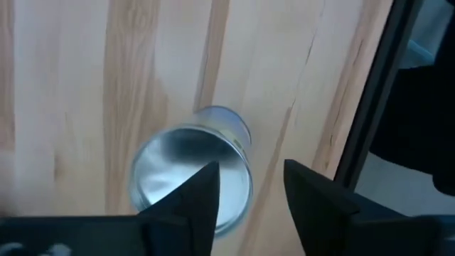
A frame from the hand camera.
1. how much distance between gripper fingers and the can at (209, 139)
1.0 inches
